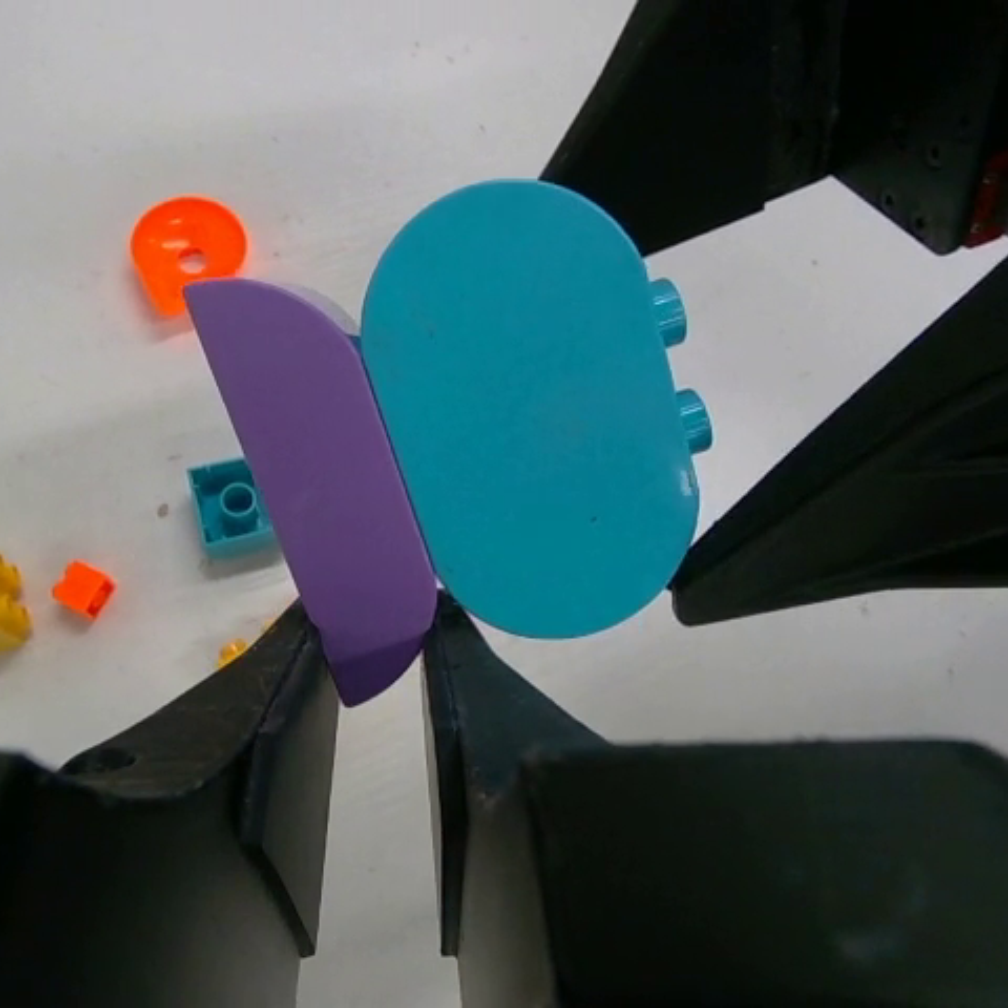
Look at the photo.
the purple lego block at x=292, y=383 distance from viewpoint (cm) = 10.7
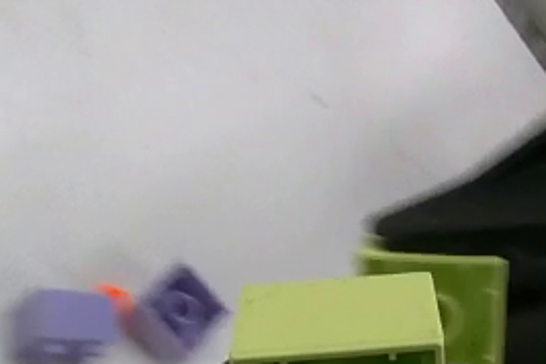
the purple block at x=60, y=326 distance from viewpoint (cm) = 29.7
